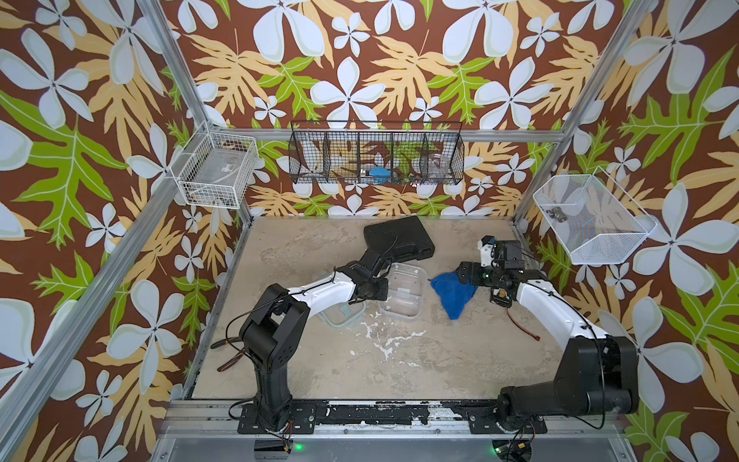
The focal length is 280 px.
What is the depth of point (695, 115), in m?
0.575
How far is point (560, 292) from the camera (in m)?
0.994
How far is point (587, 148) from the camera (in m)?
0.872
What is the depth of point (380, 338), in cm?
89.8
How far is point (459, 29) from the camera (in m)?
0.729
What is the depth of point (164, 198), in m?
0.714
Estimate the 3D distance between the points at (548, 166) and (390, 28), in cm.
72.6
